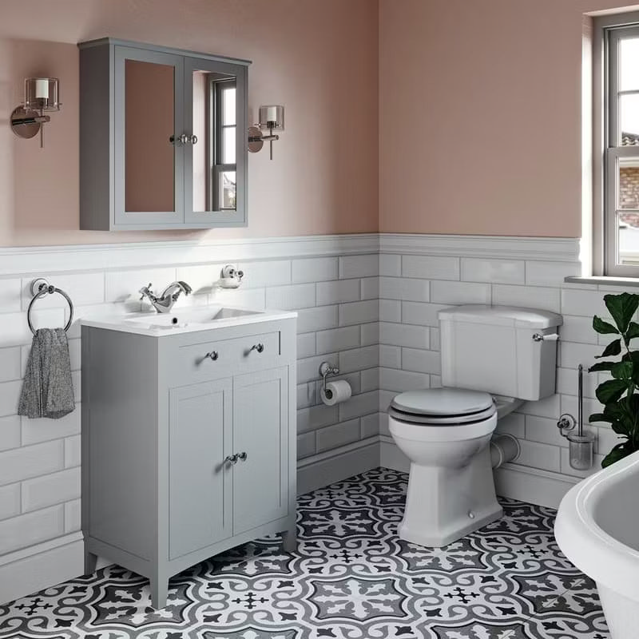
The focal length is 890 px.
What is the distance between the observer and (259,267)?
13.1 ft

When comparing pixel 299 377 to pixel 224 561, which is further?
pixel 299 377

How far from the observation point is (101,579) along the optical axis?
3326 millimetres

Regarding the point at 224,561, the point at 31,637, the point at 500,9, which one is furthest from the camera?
the point at 500,9

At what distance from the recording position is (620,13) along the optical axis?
3.89 m

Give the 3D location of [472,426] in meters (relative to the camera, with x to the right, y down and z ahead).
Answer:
(0.63, 0.44, 3.66)

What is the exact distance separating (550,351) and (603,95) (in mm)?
1170

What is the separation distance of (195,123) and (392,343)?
172 centimetres

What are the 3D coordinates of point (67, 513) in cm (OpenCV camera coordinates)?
(-94, 72, 334)

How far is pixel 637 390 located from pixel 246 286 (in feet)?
5.67

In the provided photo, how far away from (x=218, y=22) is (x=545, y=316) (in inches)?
74.7

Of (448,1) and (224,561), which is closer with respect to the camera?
(224,561)

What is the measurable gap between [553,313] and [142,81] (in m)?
2.05

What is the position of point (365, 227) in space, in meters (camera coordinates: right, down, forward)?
(0.24, -0.47, 4.58)

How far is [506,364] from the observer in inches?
157

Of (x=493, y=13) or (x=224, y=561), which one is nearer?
(x=224, y=561)

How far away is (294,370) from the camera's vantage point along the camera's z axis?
354 centimetres

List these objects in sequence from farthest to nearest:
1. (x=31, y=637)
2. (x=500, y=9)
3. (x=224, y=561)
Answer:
(x=500, y=9), (x=224, y=561), (x=31, y=637)

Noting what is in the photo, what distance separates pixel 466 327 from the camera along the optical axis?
4.12 m

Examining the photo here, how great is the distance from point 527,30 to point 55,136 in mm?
2180

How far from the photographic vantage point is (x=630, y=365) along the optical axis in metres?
3.45

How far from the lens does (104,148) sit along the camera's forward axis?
319cm

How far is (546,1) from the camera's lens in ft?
13.1
